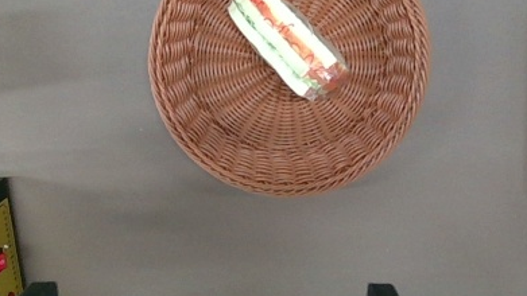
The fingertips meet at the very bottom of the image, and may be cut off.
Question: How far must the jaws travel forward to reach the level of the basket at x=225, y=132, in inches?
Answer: The basket at x=225, y=132 is 17.5 in ahead.

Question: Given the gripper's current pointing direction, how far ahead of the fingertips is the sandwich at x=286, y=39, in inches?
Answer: 13.7 in from the fingertips.

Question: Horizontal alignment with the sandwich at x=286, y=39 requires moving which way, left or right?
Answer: My answer: right.

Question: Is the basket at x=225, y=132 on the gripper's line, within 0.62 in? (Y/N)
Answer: N

